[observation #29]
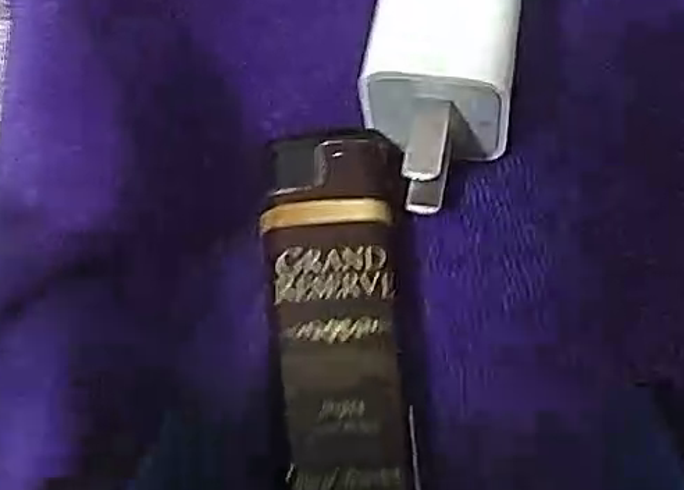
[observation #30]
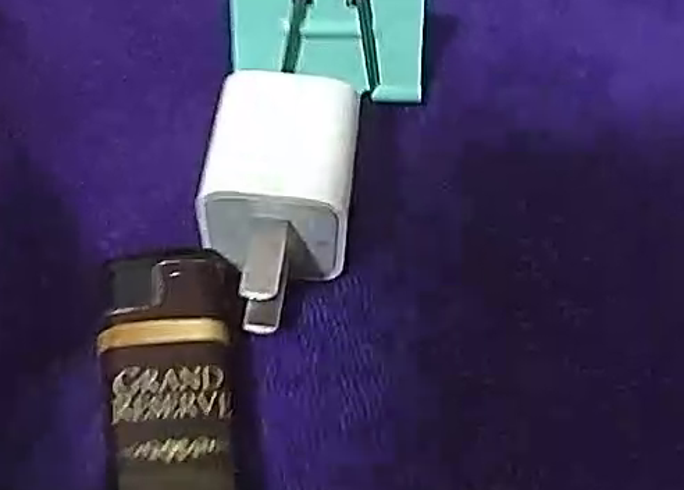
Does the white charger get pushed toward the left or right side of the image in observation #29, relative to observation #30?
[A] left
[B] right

[B] right

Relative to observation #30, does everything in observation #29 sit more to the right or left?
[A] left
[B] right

[B] right

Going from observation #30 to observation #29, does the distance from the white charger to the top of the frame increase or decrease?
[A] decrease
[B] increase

[A] decrease

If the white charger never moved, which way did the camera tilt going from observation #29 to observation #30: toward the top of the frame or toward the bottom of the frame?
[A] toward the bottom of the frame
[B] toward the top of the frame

[B] toward the top of the frame

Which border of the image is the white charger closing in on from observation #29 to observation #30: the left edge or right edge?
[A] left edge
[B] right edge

[A] left edge

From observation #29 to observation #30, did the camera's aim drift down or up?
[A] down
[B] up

[B] up

